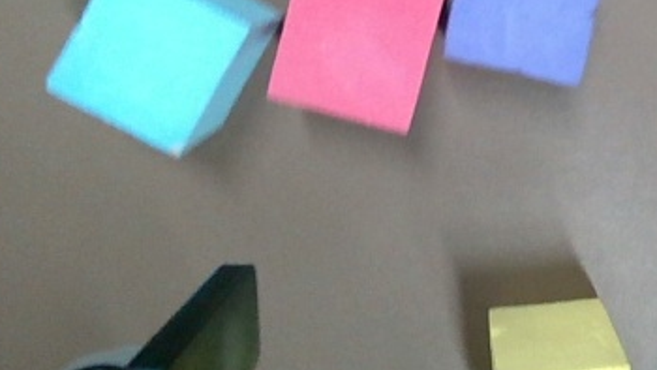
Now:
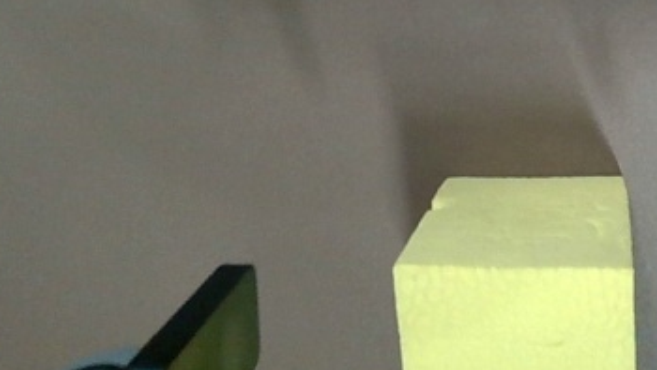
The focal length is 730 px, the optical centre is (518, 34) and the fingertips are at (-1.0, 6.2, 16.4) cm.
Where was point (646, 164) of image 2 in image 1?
[612, 289]
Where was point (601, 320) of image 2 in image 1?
out of view
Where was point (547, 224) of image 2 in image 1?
[570, 339]
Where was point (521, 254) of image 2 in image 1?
[565, 362]
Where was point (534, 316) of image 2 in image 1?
out of view
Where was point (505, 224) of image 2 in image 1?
[546, 342]
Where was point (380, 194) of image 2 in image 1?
[443, 320]
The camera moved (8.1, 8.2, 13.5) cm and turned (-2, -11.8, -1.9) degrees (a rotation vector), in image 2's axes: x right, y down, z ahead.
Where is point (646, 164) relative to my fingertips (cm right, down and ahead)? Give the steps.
In image 1: (612, 289)
Lens distortion: small
Corrected for the turn = (612, 289) rotated by (2, 11.8, 1.9) degrees = (761, 278)
Shift in x = 761 - 646 = 115 px
Pixels from centre = 761 - 518 = 243 px
Depth = (focal length * move right - pixels from centre * move ahead) / shift = (730 * 8.1 - 243 * 13.5) / 115 = (5913 - 3280.5) / 115 = 2632.5 / 115 = 22.9 cm
Right of the camera = (x - centre x) * depth / focal length = (646 - 518) * 22.9 / 730 = 4.0 cm
Down from the camera = (y - centre y) * depth / focal length = (164 - 34) * 22.9 / 730 = 4.1 cm
From the fingertips = (right, down, depth) - fingertips = (4.0, 4.1, 22.9) - (-1.0, 6.2, 16.4) = (5.0, -2.1, 6.5) cm
Between the fingers? no
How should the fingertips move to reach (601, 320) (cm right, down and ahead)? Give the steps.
In image 1: out of view, so can't triangulate
Depth ≈ 17.0 cm
Right of the camera = (x - centre x) * depth / focal length = (601 - 518) * 17.0 / 730 = 1.9 cm
Down from the camera = (y - centre y) * depth / focal length = (320 - 34) * 17.0 / 730 = 6.7 cm
From the fingertips = (right, down, depth) - fingertips = (1.9, 6.7, 17.0) - (-1.0, 6.2, 16.4) = (2.9, 0.5, 0.6) cm
Between the fingers? maybe
